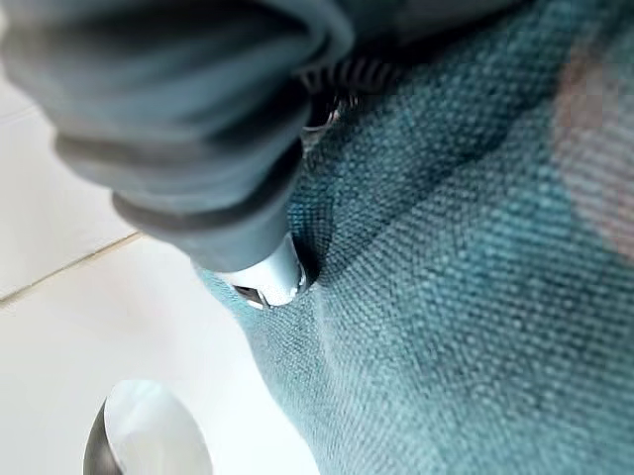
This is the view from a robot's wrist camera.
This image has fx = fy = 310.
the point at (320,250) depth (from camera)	10.3 centimeters
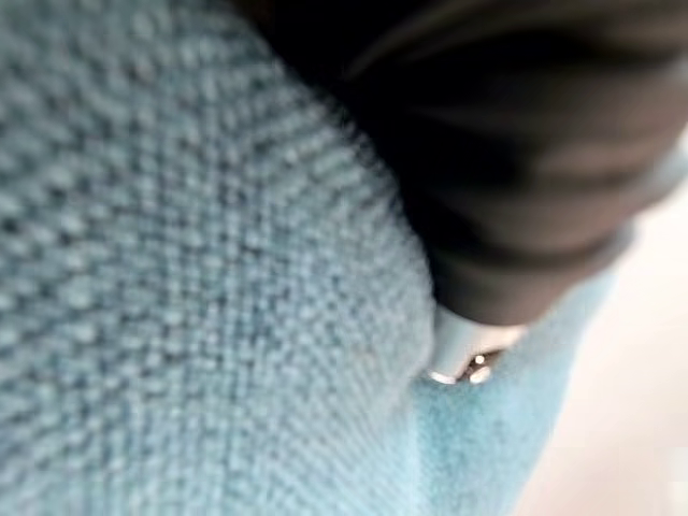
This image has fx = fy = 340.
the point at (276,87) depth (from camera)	4.8 centimeters
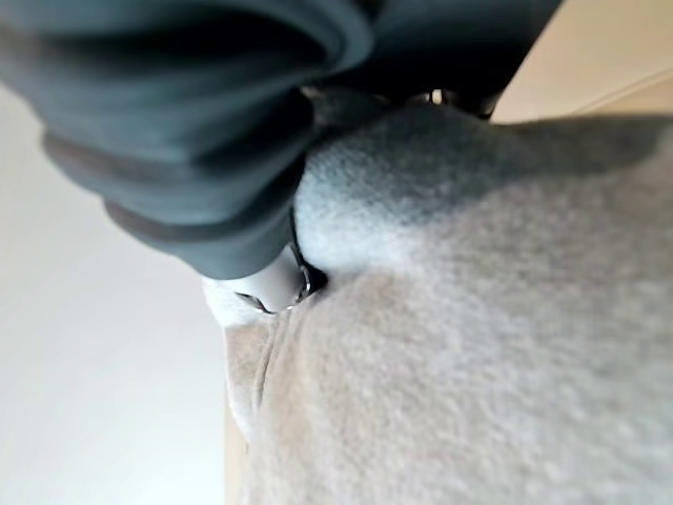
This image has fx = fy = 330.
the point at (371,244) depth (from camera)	8.3 centimeters
